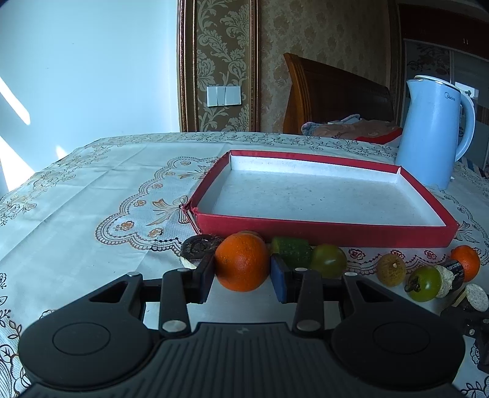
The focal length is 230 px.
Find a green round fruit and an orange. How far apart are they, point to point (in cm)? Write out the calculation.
Green round fruit: pixel (328, 259), depth ~ 15.7 cm
Orange: pixel (241, 257), depth ~ 14.1 cm
Gap in the image plane ~ 6.4 cm
Depth gap = 15.7 - 14.1 = 1.6 cm
Straight-line distance = sqrt(gap in the image plane**2 + depth gap**2) = sqrt(6.4**2 + 1.6**2) = 6.6 cm
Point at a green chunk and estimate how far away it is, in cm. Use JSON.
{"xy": [294, 250], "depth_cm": 17.6}
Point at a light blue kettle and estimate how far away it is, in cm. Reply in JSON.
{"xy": [428, 152], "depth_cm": 34.8}
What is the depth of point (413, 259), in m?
0.195
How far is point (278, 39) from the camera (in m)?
1.035
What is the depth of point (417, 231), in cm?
19.3
